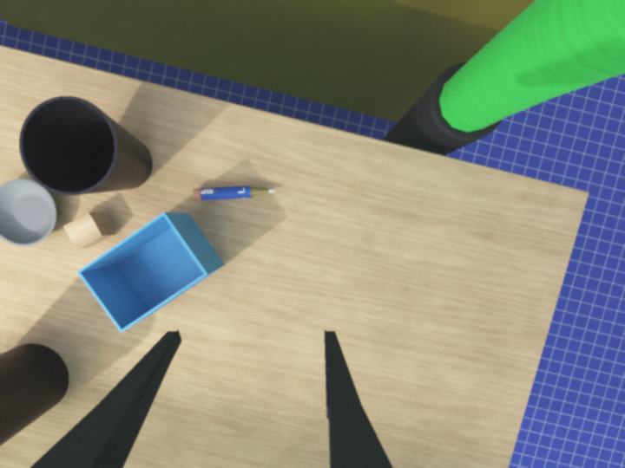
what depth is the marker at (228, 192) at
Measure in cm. The marker at (228, 192) sits about 35 cm away.
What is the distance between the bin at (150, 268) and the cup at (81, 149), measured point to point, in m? Close to 0.15 m.
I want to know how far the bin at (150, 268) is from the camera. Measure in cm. I'd say 36 cm.
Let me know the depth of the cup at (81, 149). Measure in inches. 13 in.
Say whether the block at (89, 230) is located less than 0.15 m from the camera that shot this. No.
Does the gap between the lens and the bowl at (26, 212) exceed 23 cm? Yes.
